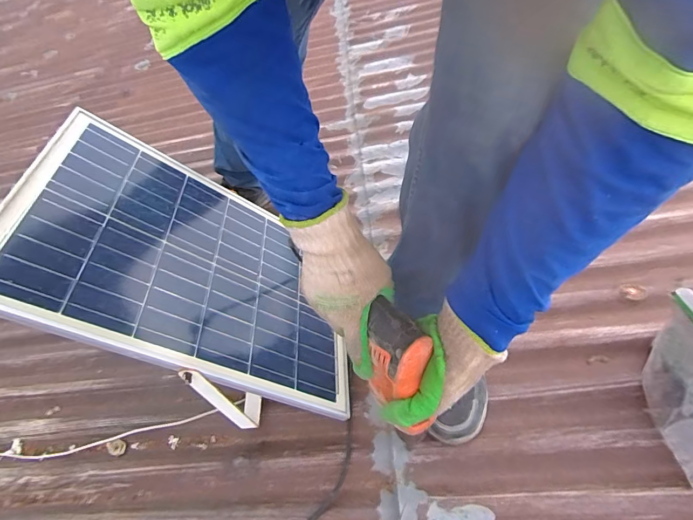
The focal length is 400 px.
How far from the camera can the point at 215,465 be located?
63.2 cm

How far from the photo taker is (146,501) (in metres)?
0.623

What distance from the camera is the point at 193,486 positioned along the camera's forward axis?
2.033 feet

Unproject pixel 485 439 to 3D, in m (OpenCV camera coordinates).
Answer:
(0.200, 0.262, 0.608)

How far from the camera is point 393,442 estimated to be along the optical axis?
61.2cm

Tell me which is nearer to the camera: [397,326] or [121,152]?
[397,326]

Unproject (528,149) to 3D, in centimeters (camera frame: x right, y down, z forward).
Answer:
(13.0, -7.9, 30.1)

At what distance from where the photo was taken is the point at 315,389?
622mm

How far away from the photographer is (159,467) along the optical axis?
649mm

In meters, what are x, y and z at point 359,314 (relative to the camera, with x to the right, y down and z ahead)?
(0.012, 0.056, 0.416)

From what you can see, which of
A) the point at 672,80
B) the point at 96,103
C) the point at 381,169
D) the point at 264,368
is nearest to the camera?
the point at 672,80

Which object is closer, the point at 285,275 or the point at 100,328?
the point at 100,328

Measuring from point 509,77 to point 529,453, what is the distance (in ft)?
1.724

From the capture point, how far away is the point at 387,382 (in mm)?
441

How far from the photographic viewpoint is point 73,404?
73.4 centimetres

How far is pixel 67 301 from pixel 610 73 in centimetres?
52.1

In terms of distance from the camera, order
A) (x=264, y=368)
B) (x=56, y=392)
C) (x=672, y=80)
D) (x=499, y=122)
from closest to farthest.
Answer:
(x=672, y=80), (x=499, y=122), (x=264, y=368), (x=56, y=392)

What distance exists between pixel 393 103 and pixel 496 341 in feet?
3.374

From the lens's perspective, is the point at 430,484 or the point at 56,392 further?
the point at 56,392

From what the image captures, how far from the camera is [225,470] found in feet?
2.061

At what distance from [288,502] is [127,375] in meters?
0.408

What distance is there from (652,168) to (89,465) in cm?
85.0

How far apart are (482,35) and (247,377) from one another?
47.1 cm
